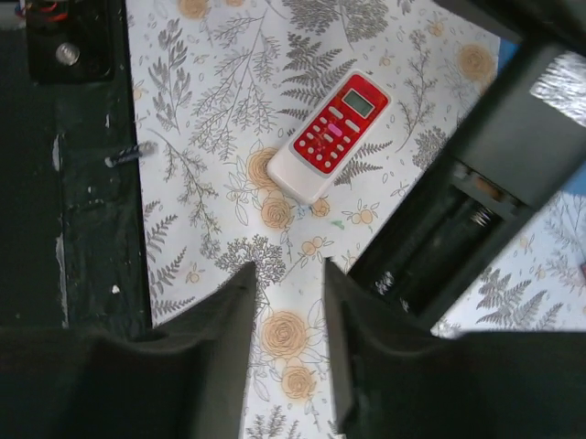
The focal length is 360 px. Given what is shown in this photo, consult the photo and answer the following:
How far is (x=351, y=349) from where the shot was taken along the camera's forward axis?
82mm

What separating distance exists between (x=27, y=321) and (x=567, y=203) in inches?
19.67

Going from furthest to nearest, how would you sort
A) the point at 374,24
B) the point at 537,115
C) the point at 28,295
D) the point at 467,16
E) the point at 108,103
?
1. the point at 374,24
2. the point at 108,103
3. the point at 28,295
4. the point at 467,16
5. the point at 537,115

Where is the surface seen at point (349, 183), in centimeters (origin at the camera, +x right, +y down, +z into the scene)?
(5.1, -3.7, 33.1)

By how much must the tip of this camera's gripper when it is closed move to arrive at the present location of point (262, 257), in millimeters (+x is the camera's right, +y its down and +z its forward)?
(-26, 10, 165)

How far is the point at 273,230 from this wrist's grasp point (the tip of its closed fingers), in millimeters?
171

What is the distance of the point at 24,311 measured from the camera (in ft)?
0.954

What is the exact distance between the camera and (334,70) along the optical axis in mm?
343

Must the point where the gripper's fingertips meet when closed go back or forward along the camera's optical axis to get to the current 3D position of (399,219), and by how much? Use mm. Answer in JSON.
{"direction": "back", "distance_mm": 24}

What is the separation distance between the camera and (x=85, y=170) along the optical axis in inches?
12.28

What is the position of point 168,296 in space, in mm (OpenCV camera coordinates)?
(-105, 62, 303)

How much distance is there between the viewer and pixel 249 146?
0.326m

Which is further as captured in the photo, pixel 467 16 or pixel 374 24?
pixel 374 24

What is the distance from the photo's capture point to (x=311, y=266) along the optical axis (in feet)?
1.042

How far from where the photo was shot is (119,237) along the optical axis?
308mm

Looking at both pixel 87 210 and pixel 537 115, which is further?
pixel 87 210

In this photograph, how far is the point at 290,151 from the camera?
12.31 inches

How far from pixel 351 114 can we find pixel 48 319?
30.9 cm

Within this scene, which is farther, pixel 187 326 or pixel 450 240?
pixel 450 240

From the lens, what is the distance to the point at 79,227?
30.5cm

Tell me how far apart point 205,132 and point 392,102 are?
0.587 ft

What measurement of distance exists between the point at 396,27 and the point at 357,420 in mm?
378

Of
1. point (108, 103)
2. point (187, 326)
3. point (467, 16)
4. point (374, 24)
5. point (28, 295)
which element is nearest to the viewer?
point (187, 326)

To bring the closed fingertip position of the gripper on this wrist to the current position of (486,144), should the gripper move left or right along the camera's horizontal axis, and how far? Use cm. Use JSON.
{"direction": "right", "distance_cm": 6.1}

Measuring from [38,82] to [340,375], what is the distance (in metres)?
0.363

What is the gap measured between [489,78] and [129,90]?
350 mm

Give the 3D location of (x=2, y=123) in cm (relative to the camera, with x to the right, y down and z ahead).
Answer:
(-25.2, -8.6, 30.8)
